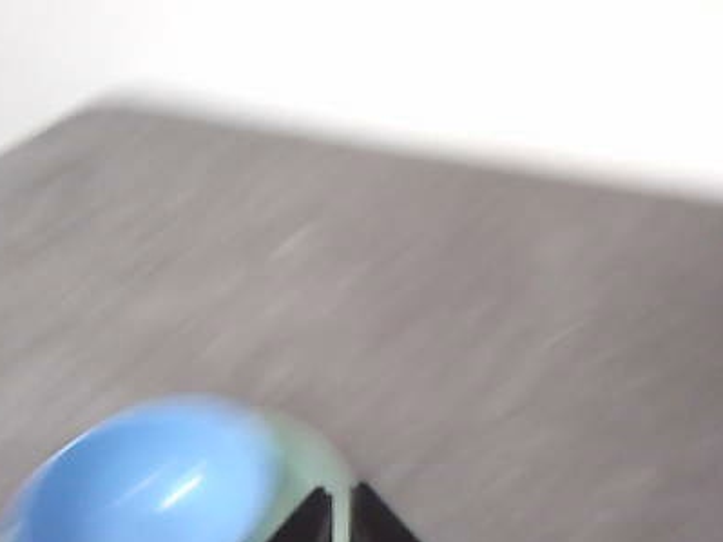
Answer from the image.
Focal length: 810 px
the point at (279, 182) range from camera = 82.3 centimetres.
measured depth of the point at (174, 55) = 93.0 centimetres.
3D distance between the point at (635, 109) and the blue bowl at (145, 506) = 51.0 centimetres.
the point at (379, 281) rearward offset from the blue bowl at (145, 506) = 19.4 centimetres.
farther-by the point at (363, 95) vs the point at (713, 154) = 13.7 centimetres.
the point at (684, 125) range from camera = 69.8 centimetres.
